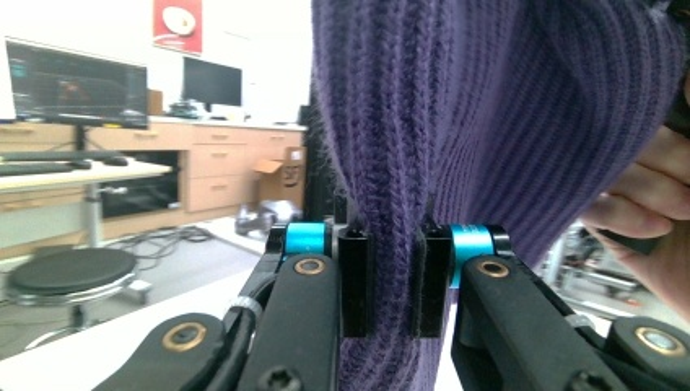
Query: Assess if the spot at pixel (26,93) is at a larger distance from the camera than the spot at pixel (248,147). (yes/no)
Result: No
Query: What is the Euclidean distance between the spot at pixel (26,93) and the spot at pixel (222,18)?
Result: ~2.36 m
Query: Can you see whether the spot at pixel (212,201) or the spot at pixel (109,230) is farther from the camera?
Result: The spot at pixel (212,201)
